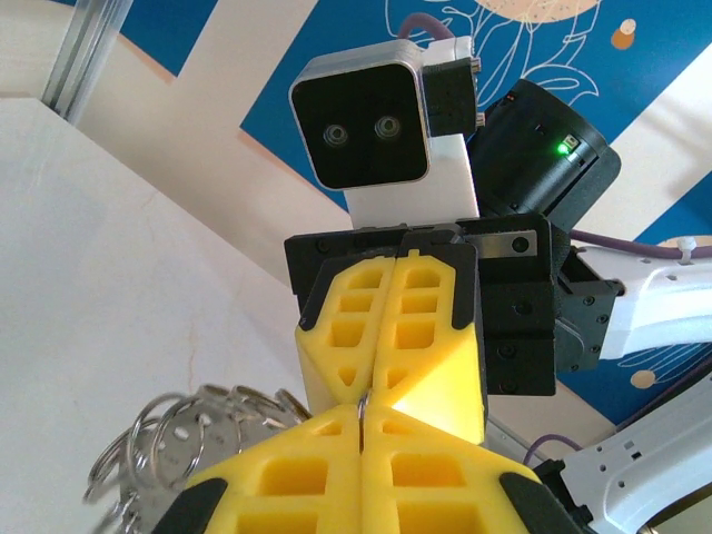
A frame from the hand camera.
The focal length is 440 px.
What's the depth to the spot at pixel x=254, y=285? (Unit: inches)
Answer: I'd say 23.2 in.
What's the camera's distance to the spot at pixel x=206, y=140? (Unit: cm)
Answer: It's about 64.6 cm away.
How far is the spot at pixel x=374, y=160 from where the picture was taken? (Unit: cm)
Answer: Around 15.5 cm.
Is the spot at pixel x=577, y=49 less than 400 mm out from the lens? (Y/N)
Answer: N
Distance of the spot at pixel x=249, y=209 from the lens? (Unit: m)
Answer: 0.674 m, roughly.
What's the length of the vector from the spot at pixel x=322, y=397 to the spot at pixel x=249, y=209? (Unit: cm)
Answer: Around 59.9 cm.
